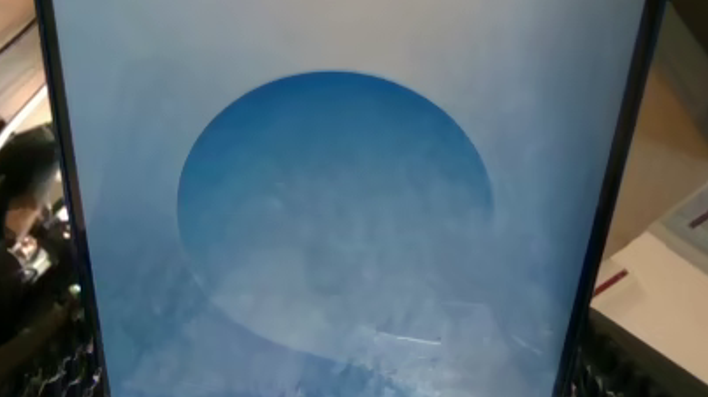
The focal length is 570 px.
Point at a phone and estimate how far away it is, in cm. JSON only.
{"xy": [350, 0], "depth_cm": 7.1}
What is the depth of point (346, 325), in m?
0.088
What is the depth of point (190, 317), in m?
0.088
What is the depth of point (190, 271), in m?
0.085
